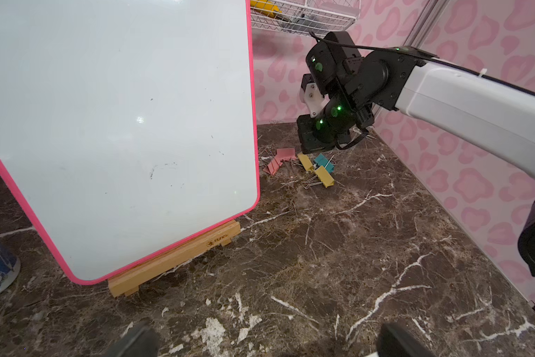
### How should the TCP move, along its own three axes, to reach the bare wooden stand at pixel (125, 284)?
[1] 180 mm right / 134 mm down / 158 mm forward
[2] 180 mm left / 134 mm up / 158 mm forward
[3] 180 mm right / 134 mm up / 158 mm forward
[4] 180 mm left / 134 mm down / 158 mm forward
4

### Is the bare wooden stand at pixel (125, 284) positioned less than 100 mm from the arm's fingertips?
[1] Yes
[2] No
2

